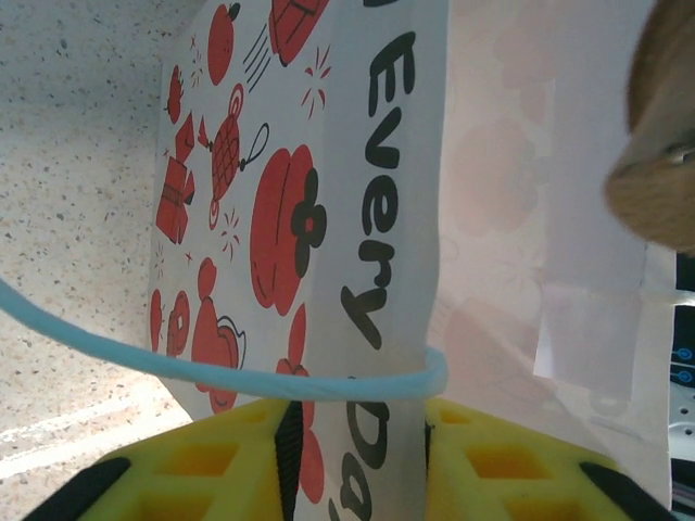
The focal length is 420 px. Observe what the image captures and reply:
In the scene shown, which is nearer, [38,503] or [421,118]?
[421,118]

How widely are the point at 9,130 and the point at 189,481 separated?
0.894 ft

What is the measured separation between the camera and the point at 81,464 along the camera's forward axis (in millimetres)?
265

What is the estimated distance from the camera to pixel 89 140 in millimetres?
264

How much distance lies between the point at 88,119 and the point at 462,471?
296mm

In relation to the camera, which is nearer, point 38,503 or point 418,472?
point 418,472

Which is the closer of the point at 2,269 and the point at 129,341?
the point at 2,269

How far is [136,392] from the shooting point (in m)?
0.283

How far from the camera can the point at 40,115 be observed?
249mm

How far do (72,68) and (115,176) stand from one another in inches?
2.67

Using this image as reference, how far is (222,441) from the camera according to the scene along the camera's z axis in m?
0.070

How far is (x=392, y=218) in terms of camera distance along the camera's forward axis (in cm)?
9.1

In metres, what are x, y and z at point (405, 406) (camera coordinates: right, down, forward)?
(0.011, 0.028, 0.080)

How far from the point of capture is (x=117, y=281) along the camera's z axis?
275 millimetres

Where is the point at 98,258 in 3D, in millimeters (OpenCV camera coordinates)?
(-159, -1, 268)

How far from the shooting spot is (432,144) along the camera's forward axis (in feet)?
0.282

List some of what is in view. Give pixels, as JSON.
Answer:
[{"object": "folded bag wall", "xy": [273, 216]}]

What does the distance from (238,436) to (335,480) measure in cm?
3.8
